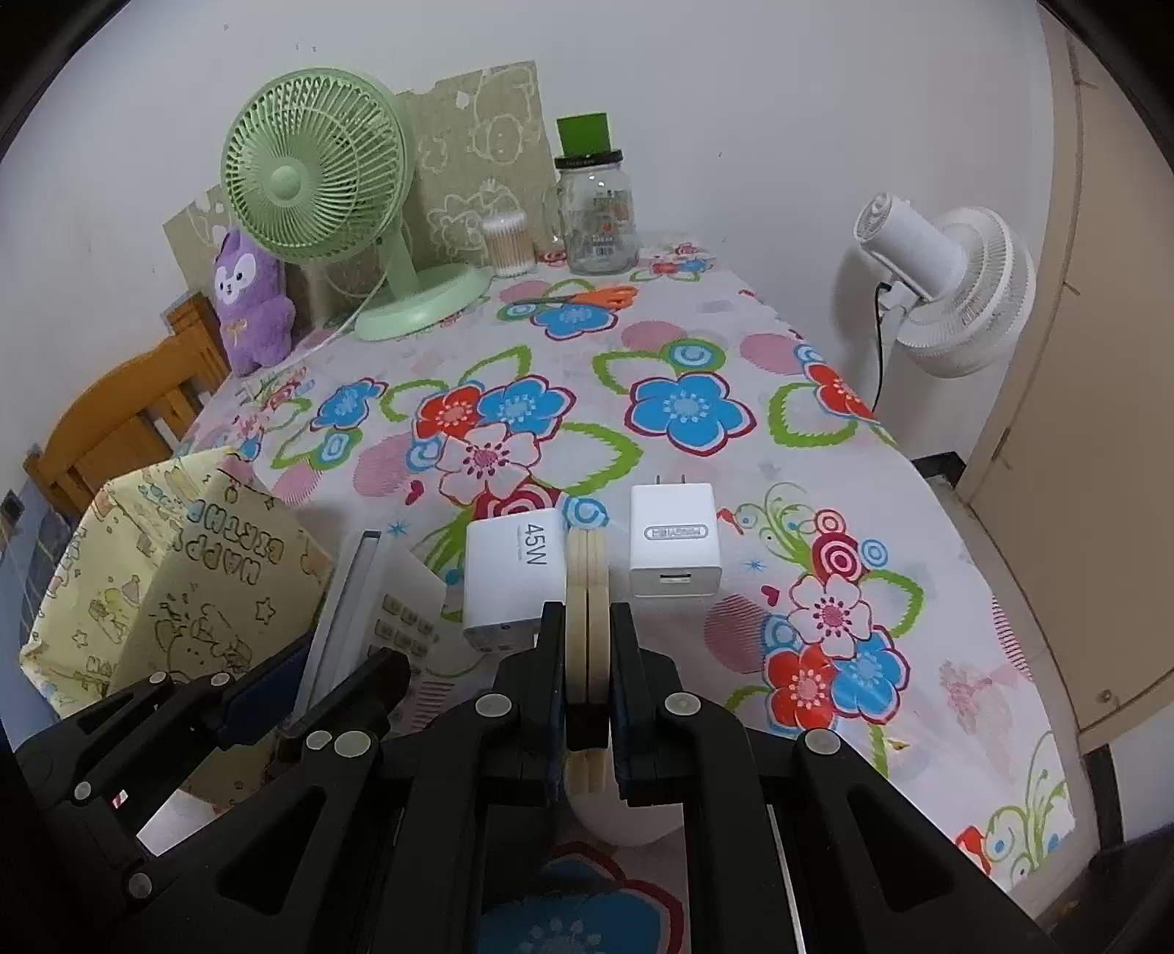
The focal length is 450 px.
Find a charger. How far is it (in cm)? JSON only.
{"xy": [674, 558], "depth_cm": 18.0}
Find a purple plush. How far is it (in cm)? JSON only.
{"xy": [254, 312], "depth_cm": 43.2}
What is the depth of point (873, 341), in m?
0.694
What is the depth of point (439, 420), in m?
0.309
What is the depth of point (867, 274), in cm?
59.2
